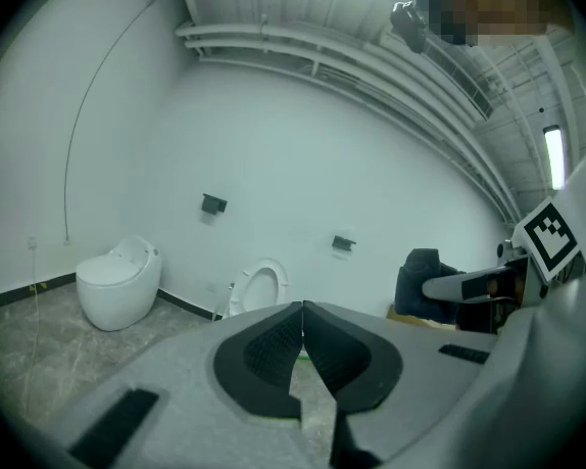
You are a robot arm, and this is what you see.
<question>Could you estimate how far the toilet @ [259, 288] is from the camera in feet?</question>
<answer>roughly 3 ft</answer>
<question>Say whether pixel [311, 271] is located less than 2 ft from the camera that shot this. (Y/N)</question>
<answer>N</answer>
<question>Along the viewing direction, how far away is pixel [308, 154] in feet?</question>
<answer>roughly 4 ft</answer>
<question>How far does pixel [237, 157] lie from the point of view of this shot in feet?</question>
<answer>roughly 4 ft</answer>
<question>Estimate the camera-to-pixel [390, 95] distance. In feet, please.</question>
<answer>roughly 3 ft</answer>
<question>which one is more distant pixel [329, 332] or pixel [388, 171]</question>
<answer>pixel [388, 171]</answer>
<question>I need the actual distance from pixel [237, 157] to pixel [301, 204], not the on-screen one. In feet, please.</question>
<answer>roughly 2 ft</answer>
